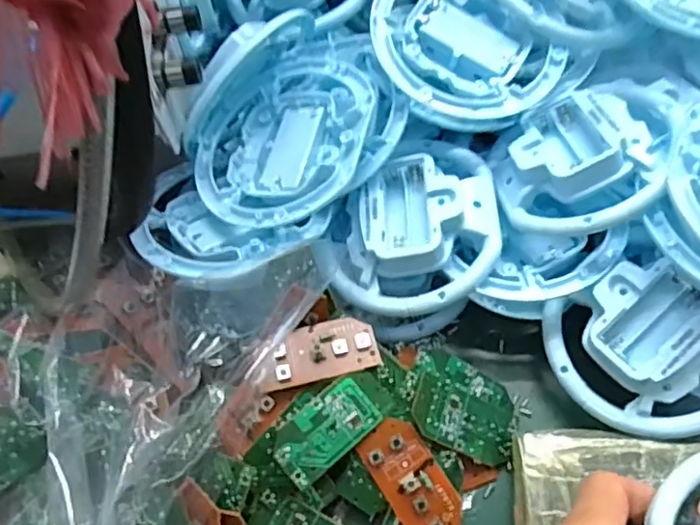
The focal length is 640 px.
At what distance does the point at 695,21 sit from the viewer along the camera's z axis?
1.042ft

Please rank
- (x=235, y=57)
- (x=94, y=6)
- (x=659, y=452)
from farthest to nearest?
1. (x=235, y=57)
2. (x=659, y=452)
3. (x=94, y=6)

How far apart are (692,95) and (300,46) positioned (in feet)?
0.758

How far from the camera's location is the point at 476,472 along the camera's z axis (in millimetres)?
317

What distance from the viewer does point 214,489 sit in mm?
300

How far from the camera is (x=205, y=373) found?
0.829 feet

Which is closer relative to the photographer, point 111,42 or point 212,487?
point 111,42

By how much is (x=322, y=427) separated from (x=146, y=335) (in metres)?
0.096

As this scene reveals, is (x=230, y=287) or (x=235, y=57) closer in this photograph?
(x=230, y=287)

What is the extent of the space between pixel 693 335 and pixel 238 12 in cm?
33.0

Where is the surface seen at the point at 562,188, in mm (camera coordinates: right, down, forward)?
(107, -37, 317)

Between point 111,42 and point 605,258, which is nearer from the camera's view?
point 111,42

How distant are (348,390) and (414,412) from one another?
3.4 centimetres

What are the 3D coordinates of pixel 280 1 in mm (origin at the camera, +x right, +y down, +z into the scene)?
(-44, -164, 404)

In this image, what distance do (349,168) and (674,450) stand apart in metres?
0.206

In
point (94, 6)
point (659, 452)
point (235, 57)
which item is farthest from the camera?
point (235, 57)

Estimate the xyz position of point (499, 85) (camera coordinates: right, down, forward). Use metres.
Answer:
(0.080, -0.094, 0.337)

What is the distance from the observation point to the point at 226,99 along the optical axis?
0.370m

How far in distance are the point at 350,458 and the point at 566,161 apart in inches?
7.21

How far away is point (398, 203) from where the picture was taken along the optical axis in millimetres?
345

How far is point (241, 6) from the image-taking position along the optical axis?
419mm

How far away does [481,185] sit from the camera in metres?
0.334

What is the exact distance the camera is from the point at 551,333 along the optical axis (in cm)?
32.5
